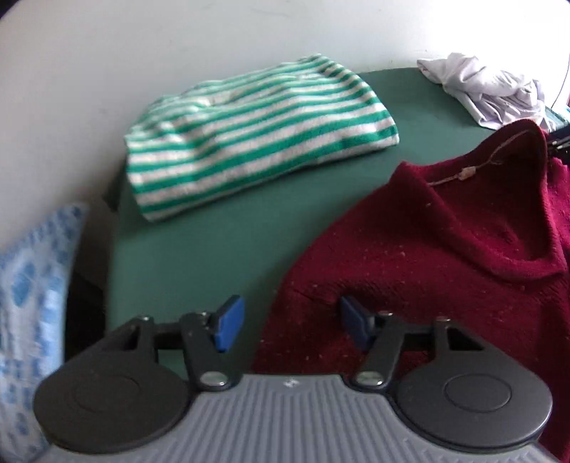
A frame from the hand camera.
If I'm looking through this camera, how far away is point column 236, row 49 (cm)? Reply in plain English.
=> Point column 236, row 49 sits 30.9 centimetres from the camera.
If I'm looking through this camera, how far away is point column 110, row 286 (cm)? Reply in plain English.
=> Point column 110, row 286 sits 20.1 centimetres from the camera.
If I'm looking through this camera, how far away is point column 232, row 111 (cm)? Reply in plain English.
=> Point column 232, row 111 sits 23.5 centimetres from the camera.
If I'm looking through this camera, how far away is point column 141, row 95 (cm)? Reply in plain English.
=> Point column 141, row 95 sits 30.8 centimetres from the camera.
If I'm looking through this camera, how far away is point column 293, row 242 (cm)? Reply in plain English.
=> Point column 293, row 242 sits 20.1 centimetres from the camera.
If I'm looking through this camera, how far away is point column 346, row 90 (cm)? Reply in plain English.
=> Point column 346, row 90 sits 25.5 centimetres from the camera.
